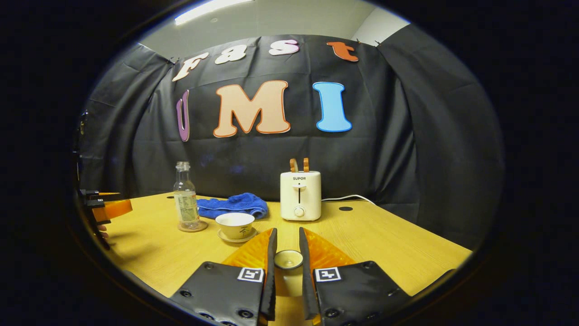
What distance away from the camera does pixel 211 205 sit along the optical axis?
0.469 metres

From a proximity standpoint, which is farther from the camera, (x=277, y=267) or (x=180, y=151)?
(x=180, y=151)

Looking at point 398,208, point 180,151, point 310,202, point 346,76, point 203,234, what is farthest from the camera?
point 180,151

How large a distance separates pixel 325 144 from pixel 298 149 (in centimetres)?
12.5

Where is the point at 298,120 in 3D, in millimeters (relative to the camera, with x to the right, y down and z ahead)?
(42, -246, 632)

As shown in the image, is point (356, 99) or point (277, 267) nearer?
point (277, 267)

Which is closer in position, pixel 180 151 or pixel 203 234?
pixel 203 234

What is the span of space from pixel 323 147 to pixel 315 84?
37.9cm

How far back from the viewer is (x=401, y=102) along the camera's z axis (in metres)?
0.538

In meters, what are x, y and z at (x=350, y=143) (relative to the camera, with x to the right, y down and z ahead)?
(0.279, -0.124, 0.612)

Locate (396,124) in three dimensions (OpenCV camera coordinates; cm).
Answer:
(54.6, -24.6, 55.3)

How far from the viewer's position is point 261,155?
66.0cm

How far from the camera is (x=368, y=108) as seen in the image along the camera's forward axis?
0.590m

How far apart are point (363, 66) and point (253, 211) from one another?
103.7 cm

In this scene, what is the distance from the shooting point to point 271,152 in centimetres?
65.5

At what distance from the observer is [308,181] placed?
1.362 ft

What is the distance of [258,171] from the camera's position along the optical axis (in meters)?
0.674

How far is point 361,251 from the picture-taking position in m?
0.217

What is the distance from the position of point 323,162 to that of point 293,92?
417mm

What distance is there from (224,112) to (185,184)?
0.488 meters

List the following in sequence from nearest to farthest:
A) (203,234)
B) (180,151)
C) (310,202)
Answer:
(203,234) → (310,202) → (180,151)

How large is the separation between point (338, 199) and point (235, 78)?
928mm

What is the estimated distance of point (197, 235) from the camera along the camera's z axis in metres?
0.283
